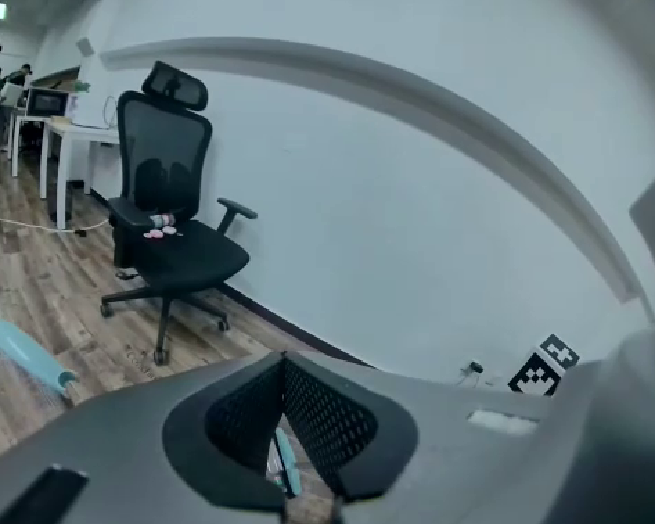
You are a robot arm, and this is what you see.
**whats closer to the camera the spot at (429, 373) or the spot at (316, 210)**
spot at (316, 210)

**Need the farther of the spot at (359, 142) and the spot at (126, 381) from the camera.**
spot at (359, 142)

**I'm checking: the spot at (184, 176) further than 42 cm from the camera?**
yes

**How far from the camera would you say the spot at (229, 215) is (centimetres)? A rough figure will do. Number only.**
100

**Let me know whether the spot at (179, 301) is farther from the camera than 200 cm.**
no

